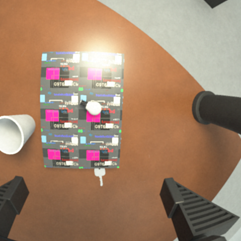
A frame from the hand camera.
Sighting down the gripper, is the bulb within 0.04 meters of that line?
Answer:
yes
Estimate depth: the key.
Answer:
0.350 meters
How far should I advance the hand so its fingertips are level with the bulb?
Answer:
0.196 meters
